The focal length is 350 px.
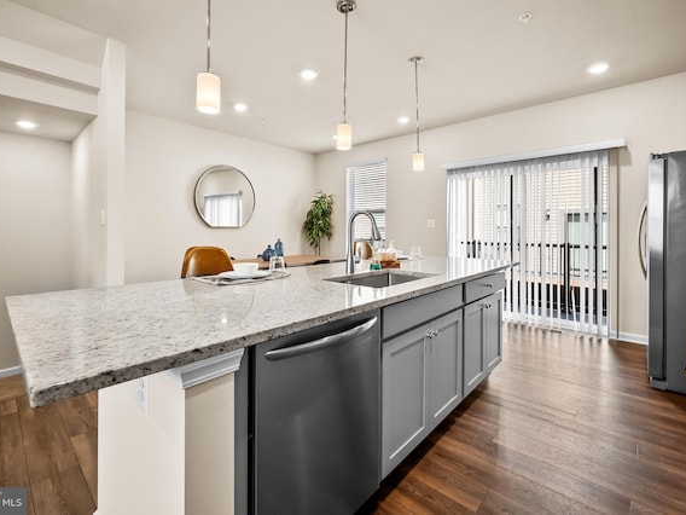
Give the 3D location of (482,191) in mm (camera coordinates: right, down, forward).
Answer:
(1839, -872, 4683)

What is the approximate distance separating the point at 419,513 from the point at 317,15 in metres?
2.99

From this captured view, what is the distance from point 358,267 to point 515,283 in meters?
2.85

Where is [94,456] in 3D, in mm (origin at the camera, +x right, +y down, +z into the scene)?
(-1330, 1062, 1807)

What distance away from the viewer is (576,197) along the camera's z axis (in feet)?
13.1

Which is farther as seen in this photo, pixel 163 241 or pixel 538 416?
pixel 163 241

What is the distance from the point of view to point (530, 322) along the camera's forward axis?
14.3 feet

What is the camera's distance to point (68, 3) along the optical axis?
2.22 m

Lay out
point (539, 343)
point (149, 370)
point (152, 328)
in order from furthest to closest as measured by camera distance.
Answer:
point (539, 343) → point (152, 328) → point (149, 370)

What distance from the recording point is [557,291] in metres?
4.18

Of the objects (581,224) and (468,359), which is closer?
(468,359)

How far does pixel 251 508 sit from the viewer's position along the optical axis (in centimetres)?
93

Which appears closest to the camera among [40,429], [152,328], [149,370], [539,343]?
[149,370]

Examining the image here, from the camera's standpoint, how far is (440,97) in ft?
13.0

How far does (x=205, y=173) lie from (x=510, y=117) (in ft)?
13.4

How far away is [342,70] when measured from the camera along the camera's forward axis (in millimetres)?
3301

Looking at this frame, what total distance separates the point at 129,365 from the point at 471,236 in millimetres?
4720

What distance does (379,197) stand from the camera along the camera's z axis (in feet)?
19.2

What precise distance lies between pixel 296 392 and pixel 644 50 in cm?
394

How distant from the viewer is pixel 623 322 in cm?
382

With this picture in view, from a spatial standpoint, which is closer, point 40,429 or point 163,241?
point 40,429

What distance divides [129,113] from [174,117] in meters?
0.52

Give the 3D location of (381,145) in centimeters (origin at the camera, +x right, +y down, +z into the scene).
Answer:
(61, -183, 572)
